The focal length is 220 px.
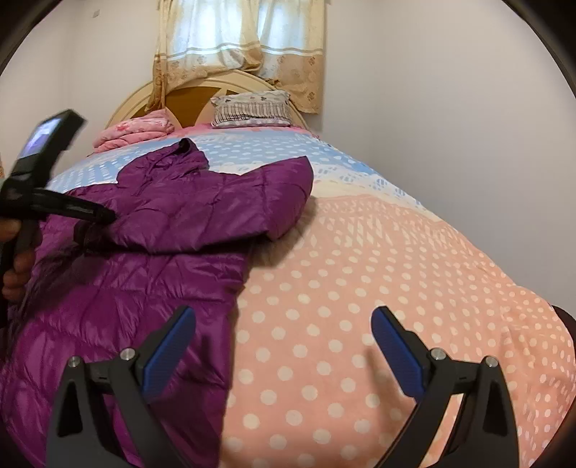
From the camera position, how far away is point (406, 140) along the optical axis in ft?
3.853

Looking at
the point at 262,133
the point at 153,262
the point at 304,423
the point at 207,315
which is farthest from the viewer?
the point at 262,133

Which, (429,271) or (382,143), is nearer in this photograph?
(429,271)

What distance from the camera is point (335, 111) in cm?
153.2

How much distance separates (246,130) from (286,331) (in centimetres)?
124.9

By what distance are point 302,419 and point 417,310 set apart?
12.6cm

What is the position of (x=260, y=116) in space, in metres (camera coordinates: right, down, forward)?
(-0.145, -0.876, 1.301)

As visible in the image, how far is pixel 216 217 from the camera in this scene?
204 millimetres

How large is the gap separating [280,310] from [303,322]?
0.76 inches

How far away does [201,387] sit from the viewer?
0.098 meters

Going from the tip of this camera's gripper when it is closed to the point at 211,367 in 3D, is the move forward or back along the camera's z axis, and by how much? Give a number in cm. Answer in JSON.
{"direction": "back", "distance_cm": 2.0}

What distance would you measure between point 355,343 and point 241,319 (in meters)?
0.080

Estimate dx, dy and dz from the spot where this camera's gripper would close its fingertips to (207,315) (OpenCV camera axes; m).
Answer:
(-0.050, 0.010, 0.008)

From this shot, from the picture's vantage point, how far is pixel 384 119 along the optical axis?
4.459 ft

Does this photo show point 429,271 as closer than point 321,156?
Yes

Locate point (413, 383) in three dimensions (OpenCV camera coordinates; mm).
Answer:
(49, 51, 60)

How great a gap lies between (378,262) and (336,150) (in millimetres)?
765

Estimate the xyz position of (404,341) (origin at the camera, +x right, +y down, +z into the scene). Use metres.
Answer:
(0.051, 0.039, 0.075)

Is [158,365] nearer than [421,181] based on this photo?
Yes

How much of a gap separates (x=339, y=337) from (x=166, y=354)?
107 millimetres

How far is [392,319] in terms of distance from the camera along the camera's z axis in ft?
0.301

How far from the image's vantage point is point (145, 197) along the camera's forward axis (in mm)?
281

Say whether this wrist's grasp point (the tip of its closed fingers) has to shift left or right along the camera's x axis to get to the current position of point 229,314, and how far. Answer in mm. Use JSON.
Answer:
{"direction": "left", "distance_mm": 37}

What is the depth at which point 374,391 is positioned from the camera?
0.102m

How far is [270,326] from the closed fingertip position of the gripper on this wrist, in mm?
23

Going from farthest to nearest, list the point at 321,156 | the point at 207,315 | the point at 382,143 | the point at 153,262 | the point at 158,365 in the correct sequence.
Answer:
the point at 382,143 → the point at 321,156 → the point at 153,262 → the point at 207,315 → the point at 158,365

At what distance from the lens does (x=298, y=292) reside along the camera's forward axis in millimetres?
170
